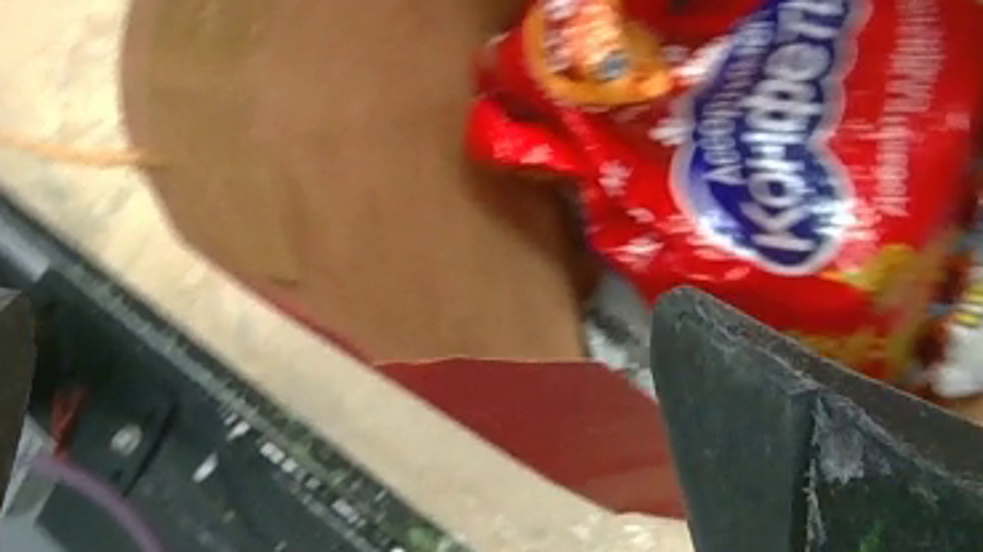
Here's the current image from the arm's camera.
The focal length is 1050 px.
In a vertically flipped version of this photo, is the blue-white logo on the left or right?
right

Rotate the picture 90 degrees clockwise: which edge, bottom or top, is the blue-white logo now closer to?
bottom

